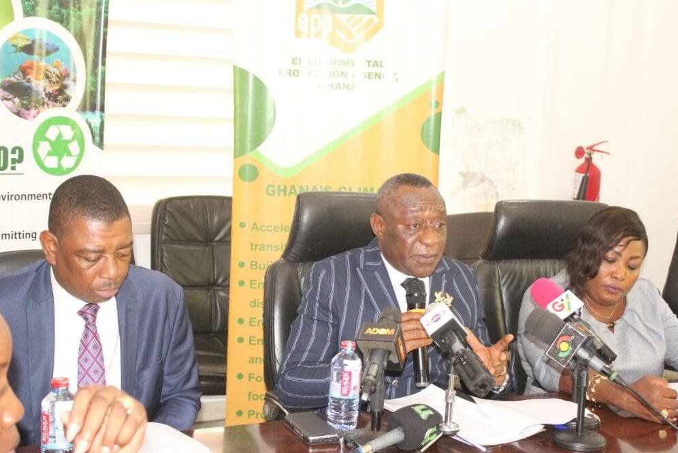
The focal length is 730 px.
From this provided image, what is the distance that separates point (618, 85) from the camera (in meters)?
5.09

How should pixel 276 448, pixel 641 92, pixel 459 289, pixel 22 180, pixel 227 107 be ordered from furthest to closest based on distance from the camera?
pixel 641 92 → pixel 227 107 → pixel 22 180 → pixel 459 289 → pixel 276 448

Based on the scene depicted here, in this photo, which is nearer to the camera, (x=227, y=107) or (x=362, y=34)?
(x=362, y=34)

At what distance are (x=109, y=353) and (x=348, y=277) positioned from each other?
0.81 metres

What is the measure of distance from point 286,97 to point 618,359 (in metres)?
1.91

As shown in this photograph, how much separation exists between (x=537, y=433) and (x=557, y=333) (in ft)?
1.12

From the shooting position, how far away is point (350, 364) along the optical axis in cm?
201

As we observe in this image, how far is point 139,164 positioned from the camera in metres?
4.16

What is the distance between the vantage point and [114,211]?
2.02m

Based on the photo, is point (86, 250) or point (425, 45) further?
point (425, 45)

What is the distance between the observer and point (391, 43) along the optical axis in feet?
11.9

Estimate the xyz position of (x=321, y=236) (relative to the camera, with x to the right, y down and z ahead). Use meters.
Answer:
(-0.06, 0.04, 2.64)

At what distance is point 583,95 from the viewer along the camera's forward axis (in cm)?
498

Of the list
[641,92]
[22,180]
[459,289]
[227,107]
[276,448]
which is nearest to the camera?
[276,448]

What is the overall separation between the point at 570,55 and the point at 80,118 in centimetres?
321

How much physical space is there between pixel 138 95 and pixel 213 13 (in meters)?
0.63

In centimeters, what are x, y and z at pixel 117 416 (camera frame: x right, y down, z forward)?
(-35, 30, 115)

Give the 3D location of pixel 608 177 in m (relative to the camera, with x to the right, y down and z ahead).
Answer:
(1.91, -0.35, 5.15)

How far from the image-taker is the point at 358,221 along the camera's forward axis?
267 cm

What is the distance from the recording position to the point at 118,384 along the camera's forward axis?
7.01 feet

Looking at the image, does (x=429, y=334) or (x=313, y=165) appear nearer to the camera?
(x=429, y=334)

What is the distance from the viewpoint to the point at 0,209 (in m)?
3.29

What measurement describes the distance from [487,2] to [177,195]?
7.62ft
